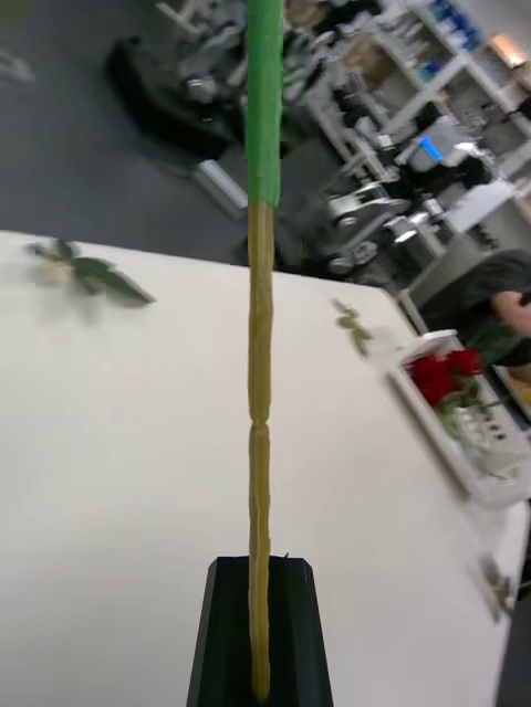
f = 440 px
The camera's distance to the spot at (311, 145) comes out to 5.16 m.
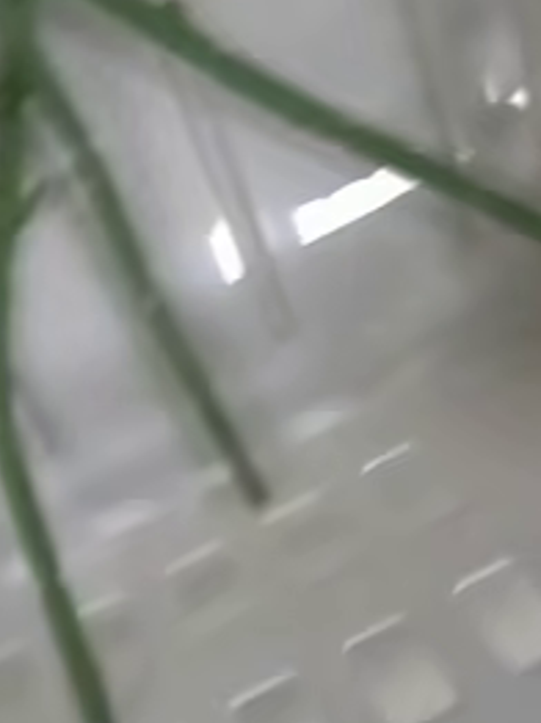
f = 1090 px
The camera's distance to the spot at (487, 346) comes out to 0.26 m.
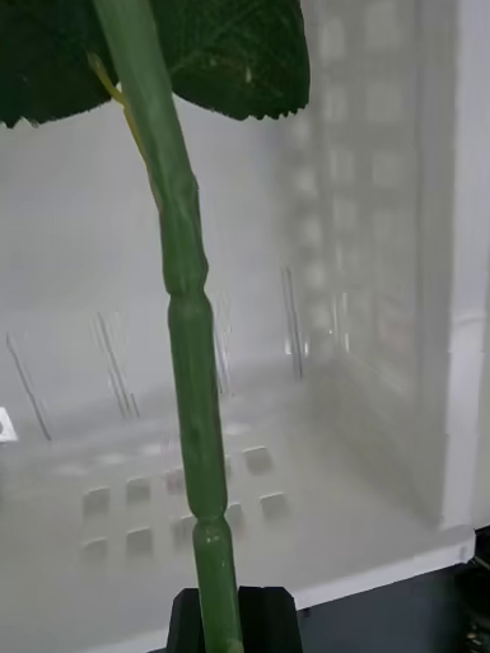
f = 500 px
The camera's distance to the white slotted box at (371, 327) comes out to 0.26 m.
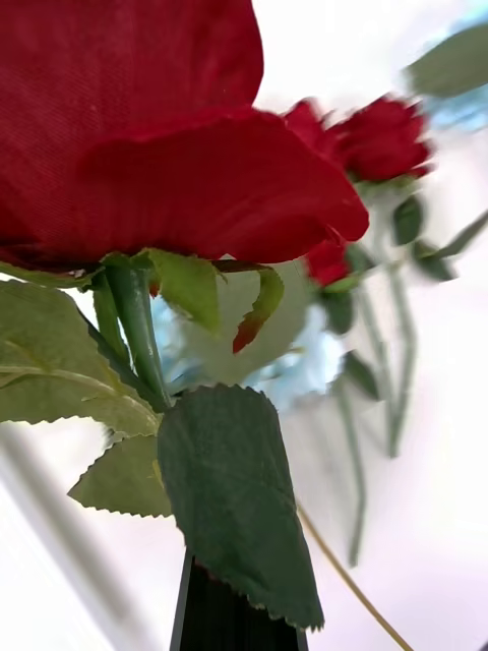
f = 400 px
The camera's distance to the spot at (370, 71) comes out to 0.39 m.
